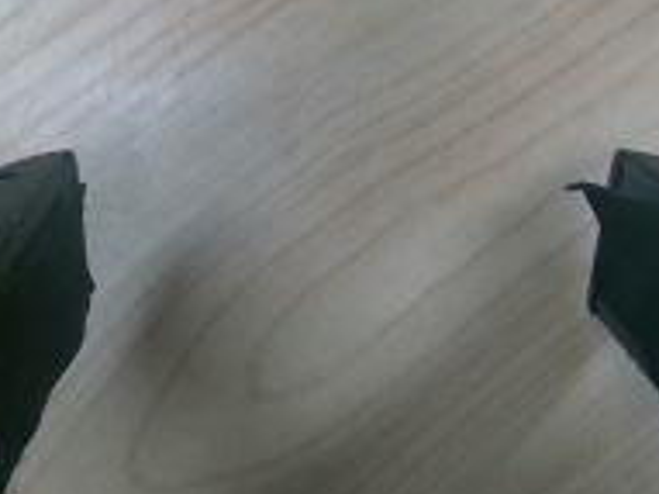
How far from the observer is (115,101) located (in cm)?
12.1

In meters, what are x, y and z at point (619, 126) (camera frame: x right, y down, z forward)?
(0.045, -0.019, 0.118)

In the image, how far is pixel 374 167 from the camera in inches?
4.65

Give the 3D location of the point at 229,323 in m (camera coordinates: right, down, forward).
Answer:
(-0.016, 0.012, 0.116)

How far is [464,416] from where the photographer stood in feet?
0.37

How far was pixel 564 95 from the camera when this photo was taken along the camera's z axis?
118 mm

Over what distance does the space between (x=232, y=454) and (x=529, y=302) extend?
0.05 m

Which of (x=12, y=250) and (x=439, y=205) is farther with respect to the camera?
(x=439, y=205)

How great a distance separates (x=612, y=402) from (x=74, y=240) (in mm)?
80

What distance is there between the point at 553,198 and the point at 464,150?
0.01 meters

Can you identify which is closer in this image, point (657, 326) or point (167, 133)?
point (657, 326)

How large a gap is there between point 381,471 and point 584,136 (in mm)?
60

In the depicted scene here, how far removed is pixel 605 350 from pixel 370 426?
0.119ft

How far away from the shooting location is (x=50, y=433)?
0.12 metres

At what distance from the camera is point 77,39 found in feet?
0.40

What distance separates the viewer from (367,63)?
12.0 centimetres

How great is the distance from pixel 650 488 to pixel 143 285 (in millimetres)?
81

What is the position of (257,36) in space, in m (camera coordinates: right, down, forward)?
(-0.012, -0.035, 0.121)

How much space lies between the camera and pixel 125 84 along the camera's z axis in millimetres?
121

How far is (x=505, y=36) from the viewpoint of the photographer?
0.393 ft

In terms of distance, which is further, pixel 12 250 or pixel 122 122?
pixel 122 122
